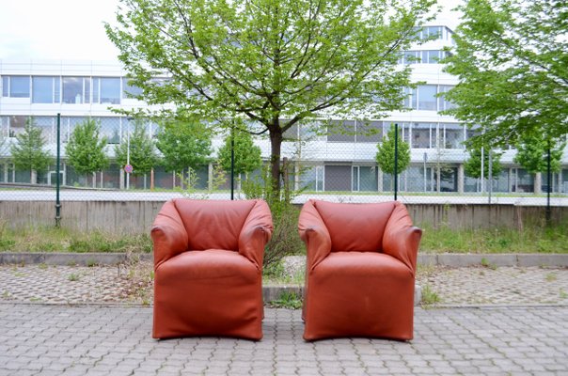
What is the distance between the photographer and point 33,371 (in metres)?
3.76

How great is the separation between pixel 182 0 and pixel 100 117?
99.1 feet

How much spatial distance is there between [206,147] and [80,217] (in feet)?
65.1

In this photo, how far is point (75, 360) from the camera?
13.2 ft

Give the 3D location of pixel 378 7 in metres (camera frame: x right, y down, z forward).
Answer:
(1.54, -2.94, 9.15)

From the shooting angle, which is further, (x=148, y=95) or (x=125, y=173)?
(x=125, y=173)

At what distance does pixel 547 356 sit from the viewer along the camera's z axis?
4227 mm

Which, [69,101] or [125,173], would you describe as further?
[69,101]

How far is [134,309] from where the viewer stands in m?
5.74

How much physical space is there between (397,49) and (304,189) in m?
2.84

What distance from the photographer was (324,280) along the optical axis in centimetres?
460

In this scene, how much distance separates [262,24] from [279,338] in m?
5.30

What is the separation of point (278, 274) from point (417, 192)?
8.27 metres

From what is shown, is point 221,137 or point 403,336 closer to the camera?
point 403,336

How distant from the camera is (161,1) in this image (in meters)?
8.95

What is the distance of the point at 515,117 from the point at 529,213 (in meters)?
1.93

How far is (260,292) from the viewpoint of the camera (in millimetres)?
4680

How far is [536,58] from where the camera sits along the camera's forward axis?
984cm

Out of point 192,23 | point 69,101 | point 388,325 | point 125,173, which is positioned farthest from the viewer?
point 69,101

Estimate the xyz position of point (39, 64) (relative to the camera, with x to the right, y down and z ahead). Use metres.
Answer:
(-17.51, -8.87, 40.38)

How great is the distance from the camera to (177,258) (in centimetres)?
469

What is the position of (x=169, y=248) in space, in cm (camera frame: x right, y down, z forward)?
(-96, 51, 473)

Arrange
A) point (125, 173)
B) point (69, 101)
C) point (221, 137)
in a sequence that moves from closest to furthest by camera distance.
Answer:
point (221, 137) < point (125, 173) < point (69, 101)
